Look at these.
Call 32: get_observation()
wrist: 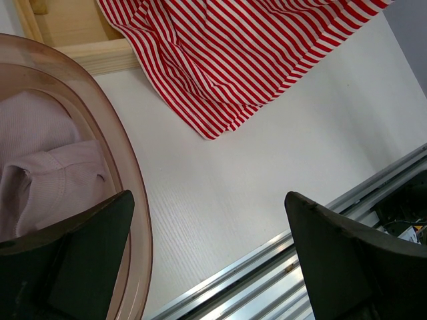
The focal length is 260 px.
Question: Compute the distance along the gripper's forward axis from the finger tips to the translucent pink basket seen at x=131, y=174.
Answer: Approx. 7.1 centimetres.

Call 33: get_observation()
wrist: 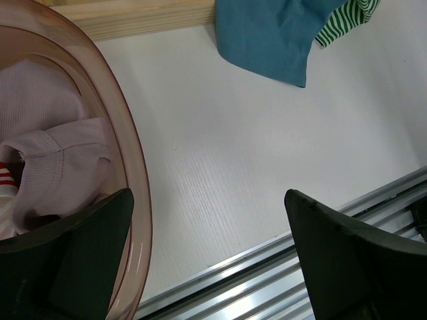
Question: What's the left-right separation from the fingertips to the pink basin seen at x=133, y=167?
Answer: Left: 7.0 centimetres.

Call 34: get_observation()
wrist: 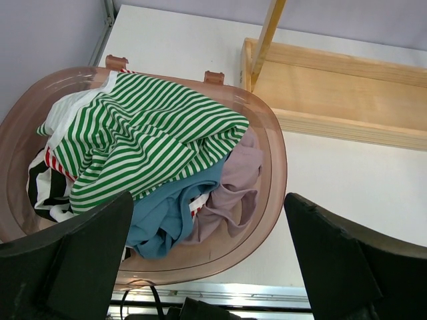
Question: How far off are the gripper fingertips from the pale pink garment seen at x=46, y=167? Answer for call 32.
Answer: Approx. 15.5 centimetres.

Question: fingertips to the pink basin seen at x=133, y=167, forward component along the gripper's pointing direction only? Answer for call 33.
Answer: Approx. 6.3 centimetres.

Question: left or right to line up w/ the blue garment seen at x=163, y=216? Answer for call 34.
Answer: Left.

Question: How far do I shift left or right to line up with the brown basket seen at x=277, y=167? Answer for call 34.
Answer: Right: 10.1 centimetres.

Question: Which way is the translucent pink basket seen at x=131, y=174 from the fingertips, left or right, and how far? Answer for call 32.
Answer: Left: 7.9 centimetres.

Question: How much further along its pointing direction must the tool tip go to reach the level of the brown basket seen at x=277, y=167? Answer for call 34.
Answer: Approx. 18.4 centimetres.

